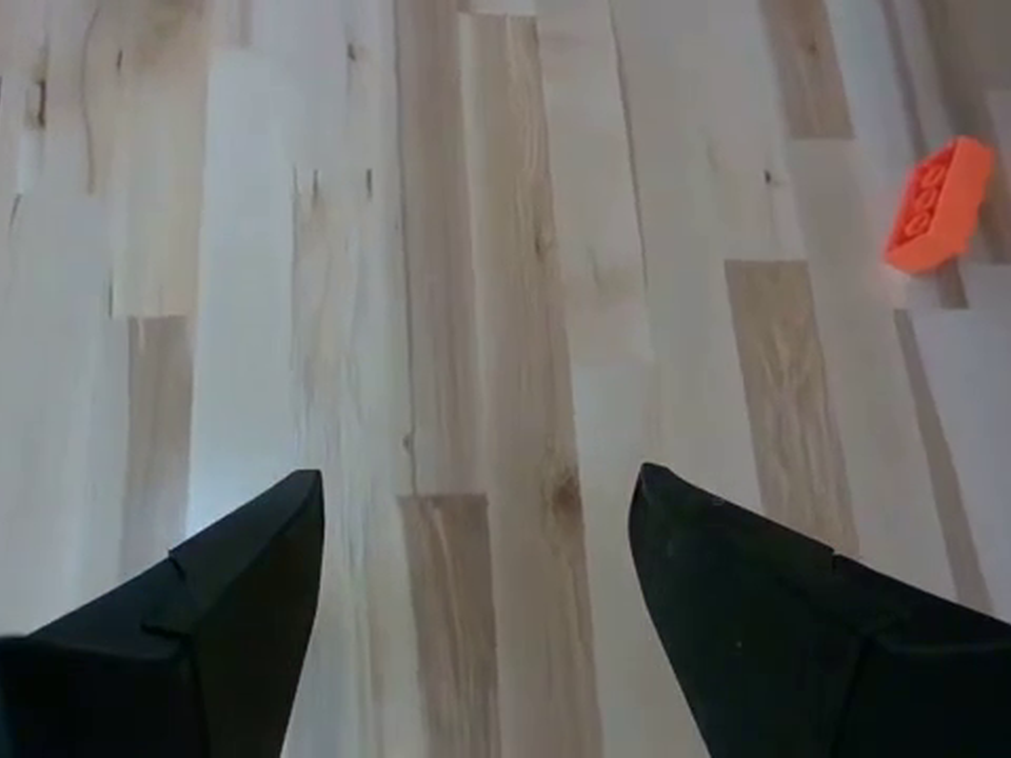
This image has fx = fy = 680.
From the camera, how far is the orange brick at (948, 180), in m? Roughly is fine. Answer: 0.34
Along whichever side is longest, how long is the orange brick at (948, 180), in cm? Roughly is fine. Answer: 7
